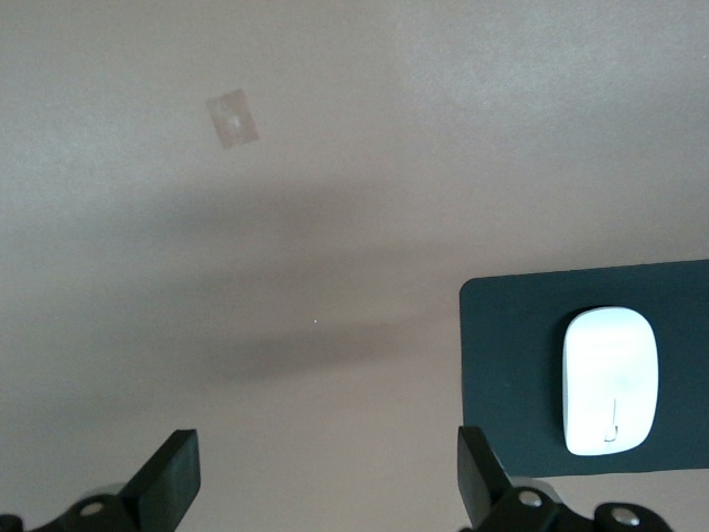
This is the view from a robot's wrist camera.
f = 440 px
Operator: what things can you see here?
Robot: a mouse, a dark pad and a small translucent patch on a pale surface
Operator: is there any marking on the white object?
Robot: yes, there's a thin line with a small curved mark near one end of it.
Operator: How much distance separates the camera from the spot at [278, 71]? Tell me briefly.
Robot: Depth: 253 mm.
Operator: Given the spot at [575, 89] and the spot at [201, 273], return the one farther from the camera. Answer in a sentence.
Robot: The spot at [201, 273] is the farther one.
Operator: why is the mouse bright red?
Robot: it isn't red, the mouse is white.
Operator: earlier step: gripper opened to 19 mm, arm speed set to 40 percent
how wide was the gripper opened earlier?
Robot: it was opened to 19 mm.
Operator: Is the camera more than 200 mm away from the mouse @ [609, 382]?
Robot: yes
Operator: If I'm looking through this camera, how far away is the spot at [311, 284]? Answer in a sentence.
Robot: The spot at [311, 284] sits about 289 mm away.
